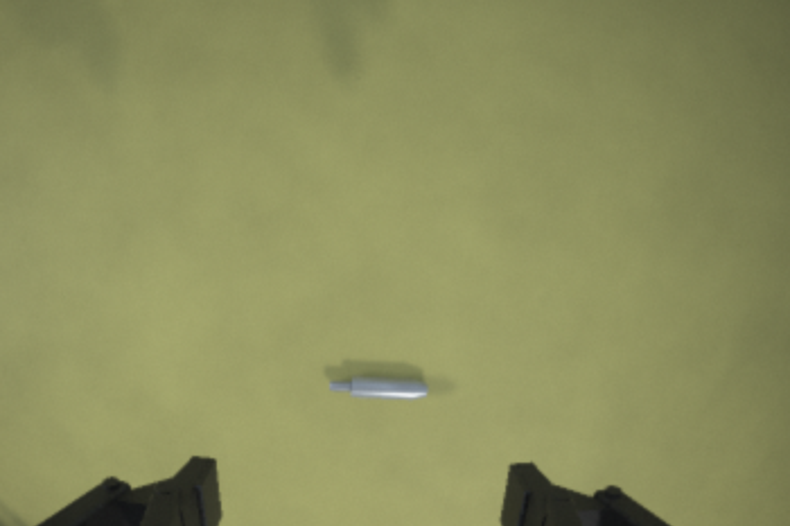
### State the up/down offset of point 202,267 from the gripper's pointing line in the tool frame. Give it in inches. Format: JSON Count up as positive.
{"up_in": 1.9}

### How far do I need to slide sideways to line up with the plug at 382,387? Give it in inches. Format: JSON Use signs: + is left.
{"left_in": -0.4}

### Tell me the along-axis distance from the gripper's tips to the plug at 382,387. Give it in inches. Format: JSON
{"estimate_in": 4.4}

